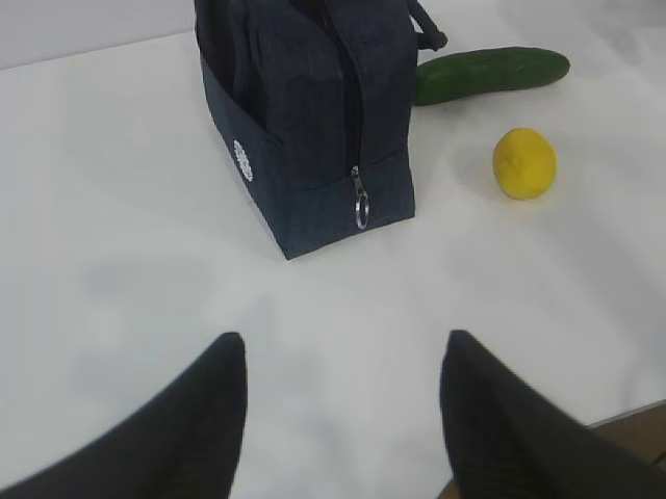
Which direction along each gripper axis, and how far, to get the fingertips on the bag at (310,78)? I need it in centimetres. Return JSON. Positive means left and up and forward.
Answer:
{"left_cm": 1.6, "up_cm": 5.0, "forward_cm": 20.2}
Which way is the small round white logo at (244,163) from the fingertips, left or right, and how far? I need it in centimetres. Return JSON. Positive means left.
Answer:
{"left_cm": 7.2}
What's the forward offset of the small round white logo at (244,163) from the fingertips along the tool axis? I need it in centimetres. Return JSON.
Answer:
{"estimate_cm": 28.2}
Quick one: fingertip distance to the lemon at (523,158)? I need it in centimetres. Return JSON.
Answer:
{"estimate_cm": 35.8}
